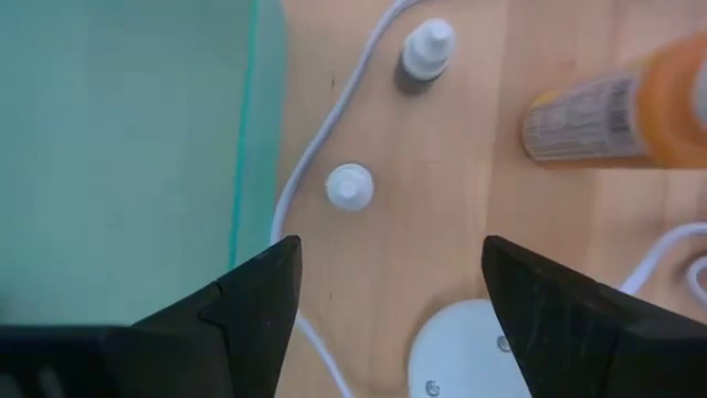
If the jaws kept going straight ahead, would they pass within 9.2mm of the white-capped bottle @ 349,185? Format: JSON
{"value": false}
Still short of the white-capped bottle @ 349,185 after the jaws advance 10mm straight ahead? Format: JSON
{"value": true}
